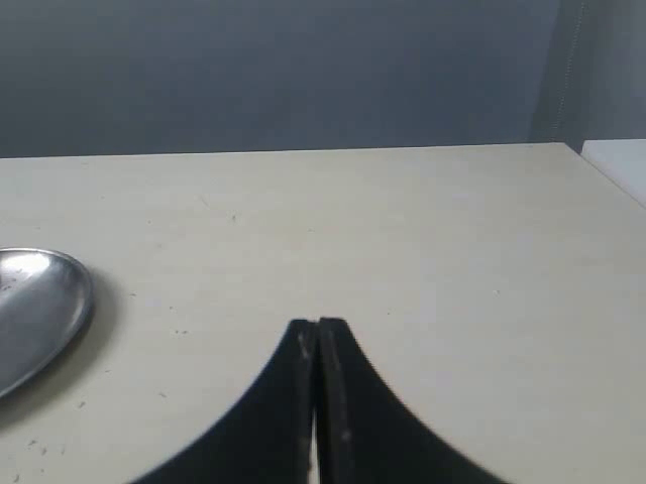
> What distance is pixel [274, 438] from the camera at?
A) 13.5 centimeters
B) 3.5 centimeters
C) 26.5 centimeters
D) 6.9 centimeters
D
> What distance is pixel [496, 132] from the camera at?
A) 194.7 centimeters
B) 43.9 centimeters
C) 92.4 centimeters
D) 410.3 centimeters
C
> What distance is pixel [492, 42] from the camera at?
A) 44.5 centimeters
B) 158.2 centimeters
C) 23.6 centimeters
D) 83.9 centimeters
D
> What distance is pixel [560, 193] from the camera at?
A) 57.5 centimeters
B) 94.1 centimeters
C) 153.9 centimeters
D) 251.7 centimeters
A
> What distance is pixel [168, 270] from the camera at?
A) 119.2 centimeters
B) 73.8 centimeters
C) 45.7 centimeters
C
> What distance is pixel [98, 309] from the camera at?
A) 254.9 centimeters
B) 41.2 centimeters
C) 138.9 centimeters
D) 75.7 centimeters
B
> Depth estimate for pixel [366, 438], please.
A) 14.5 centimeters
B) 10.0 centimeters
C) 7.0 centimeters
C
